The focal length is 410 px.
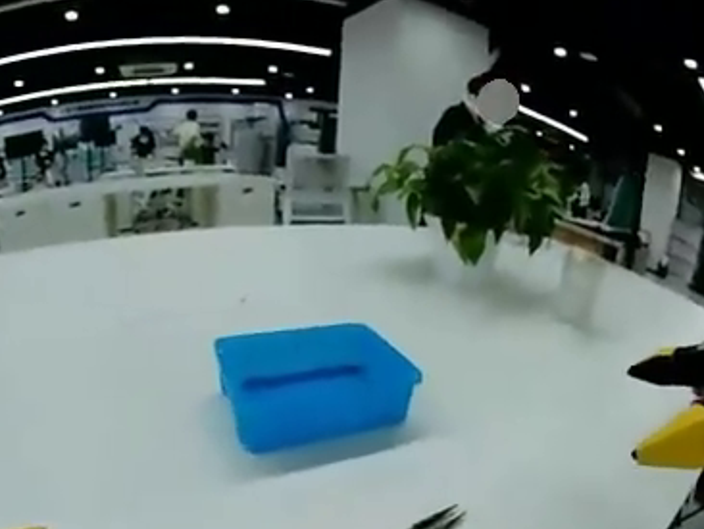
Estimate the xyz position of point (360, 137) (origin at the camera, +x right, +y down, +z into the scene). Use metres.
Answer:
(0.108, -1.179, 3.653)

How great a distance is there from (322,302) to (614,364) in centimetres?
49.0

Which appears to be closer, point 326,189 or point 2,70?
point 326,189

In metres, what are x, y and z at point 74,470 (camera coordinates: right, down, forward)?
(-0.215, 0.154, 0.231)

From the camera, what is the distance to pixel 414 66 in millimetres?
3125

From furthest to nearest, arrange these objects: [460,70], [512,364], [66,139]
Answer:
[66,139] > [460,70] > [512,364]

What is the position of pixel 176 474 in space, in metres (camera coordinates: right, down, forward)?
(-0.131, 0.156, 0.255)

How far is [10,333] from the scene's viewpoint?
41.5 cm

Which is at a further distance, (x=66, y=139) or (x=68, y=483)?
(x=66, y=139)

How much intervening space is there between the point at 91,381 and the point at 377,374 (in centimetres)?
30.4

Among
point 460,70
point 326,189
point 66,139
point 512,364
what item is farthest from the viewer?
point 66,139

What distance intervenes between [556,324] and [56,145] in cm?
554.1

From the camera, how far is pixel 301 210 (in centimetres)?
286.5

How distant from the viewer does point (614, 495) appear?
27.5cm

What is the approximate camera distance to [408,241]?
1.154 meters

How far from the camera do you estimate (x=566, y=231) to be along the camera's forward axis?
2.099 metres

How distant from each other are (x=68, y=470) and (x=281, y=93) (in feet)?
18.728

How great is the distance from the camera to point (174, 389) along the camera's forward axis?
362 millimetres

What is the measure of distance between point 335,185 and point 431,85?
1.279m

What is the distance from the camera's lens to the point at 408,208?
32.64 inches

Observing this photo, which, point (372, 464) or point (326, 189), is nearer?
point (372, 464)

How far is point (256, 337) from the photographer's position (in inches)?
15.12

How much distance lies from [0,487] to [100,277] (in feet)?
1.710
